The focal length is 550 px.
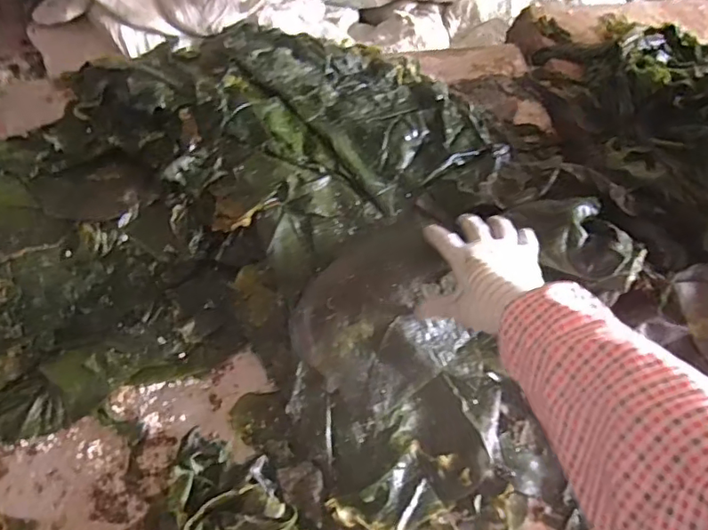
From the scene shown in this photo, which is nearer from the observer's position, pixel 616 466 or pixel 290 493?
pixel 616 466

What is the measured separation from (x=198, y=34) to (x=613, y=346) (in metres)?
1.57

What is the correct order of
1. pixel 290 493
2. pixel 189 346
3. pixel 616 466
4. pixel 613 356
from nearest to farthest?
pixel 616 466, pixel 613 356, pixel 290 493, pixel 189 346

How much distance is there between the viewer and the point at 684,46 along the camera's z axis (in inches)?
34.70

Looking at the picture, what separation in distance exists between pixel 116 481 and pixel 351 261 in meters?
0.34

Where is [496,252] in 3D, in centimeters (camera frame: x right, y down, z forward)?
(14.6, -1.3, 56.2)

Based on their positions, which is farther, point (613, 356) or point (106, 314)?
point (106, 314)

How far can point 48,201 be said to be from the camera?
0.70 meters

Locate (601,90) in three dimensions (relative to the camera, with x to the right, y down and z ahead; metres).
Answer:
(0.371, -0.262, 0.823)

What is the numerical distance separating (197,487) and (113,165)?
1.423ft

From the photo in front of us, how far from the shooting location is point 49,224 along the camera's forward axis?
0.68 meters

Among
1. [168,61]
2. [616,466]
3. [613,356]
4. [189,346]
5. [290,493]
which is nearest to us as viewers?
[616,466]

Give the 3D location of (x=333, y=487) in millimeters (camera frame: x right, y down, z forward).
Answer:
(-22, 233, 576)

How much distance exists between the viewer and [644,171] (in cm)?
67.6

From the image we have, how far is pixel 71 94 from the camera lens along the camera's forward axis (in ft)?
2.75

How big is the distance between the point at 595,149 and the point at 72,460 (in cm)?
74.1

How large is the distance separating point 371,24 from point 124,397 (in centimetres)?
153.9

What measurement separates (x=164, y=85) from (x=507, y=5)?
1373 millimetres

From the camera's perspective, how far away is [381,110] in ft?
2.48

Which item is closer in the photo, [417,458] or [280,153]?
[417,458]

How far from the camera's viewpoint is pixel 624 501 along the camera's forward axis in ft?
1.13

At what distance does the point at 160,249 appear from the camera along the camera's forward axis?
0.68m

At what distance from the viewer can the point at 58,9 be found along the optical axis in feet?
5.36
